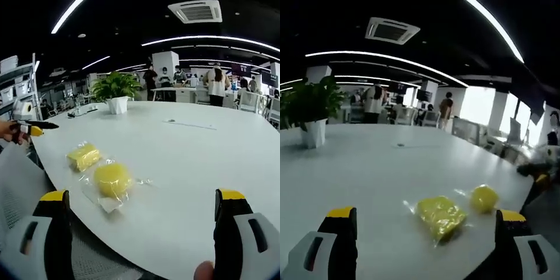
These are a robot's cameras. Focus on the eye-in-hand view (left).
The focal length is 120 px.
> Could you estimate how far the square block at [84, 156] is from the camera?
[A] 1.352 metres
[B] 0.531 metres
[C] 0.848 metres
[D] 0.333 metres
D
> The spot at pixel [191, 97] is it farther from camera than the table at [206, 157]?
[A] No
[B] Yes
B
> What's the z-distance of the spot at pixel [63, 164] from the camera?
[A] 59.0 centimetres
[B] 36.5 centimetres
B
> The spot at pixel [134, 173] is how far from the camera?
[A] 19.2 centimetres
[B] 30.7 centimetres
B
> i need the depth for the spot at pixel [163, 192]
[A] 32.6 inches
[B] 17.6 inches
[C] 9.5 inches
C
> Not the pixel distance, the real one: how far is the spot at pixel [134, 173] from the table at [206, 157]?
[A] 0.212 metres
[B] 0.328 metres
A
